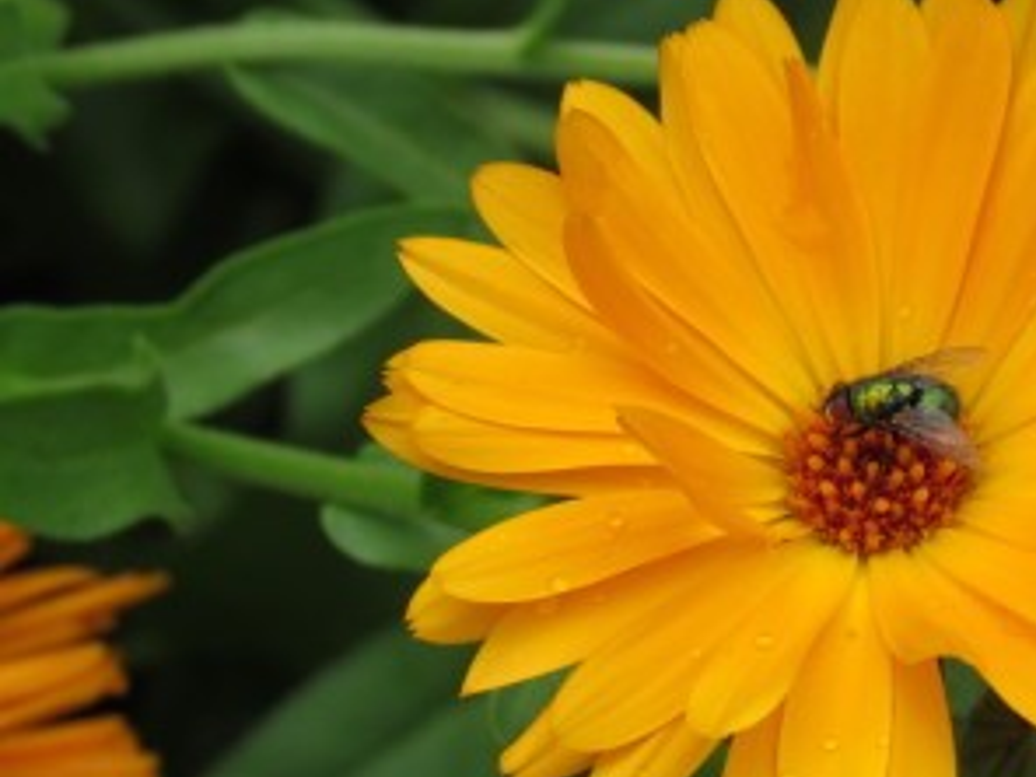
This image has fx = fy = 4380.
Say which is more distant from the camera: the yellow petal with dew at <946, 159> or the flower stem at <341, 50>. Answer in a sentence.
Comparing how far the yellow petal with dew at <946, 159> and the flower stem at <341, 50> are from the camera, the farther is the flower stem.
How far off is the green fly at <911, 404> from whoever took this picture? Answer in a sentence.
Seen from the camera, the green fly at <911, 404> lies at a depth of 0.29 metres.
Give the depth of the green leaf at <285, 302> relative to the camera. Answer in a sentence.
Looking through the camera, the green leaf at <285, 302> is about 0.32 metres away.
